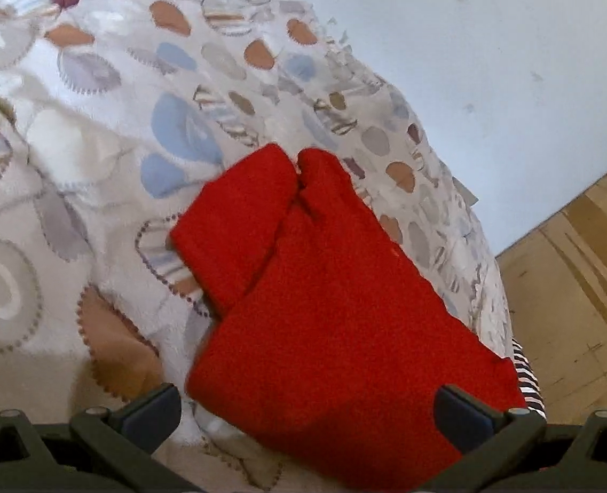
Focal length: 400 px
Operator: Kindly provide the distance between pixel [395, 96] and pixel [181, 81]. Measure in cm. Round it. Leave out the unit.
Robot: 50
Operator: closest to cam between pixel [61, 106] and pixel [550, 190]?
Robot: pixel [61, 106]
Operator: I'd like to know which is nearer the camera: pixel [604, 225] or pixel [211, 105].
Robot: pixel [211, 105]
Operator: Can you tell how far pixel [395, 96] is from the camera, in cm? Round it. Leave out the unit.
Robot: 71
Operator: Work out how far pixel [181, 81] is from the camera's viewpoint. Measure in cm. Round it. Leave out the unit.
Robot: 33
Operator: Estimate the distance that separates pixel [550, 190] and pixel [280, 415]. Measure in cm. Round it. Leave out the unit.
Robot: 171
Operator: camera to pixel [280, 415] distance pls
Measure in cm. Round it. Leave out the unit.
Robot: 18
Operator: Not the pixel distance, the real one: how far is pixel [61, 106] from pixel [604, 225], in cm? Round it. Leave out the unit.
Robot: 162
